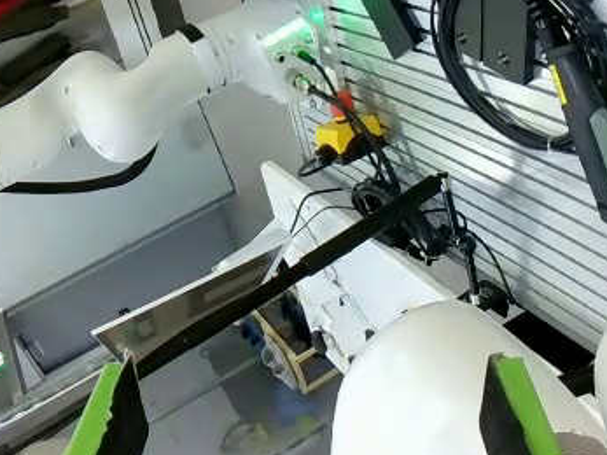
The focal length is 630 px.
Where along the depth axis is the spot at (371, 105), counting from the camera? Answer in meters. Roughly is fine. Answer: Approximately 0.95 m
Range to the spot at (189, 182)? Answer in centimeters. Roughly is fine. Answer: Approximately 487 cm
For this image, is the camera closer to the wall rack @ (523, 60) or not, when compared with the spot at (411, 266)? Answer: Yep
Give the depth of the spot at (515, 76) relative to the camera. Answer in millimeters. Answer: Approximately 628 mm
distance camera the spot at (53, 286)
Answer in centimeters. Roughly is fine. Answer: Approximately 471 cm
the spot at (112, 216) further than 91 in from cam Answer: Yep
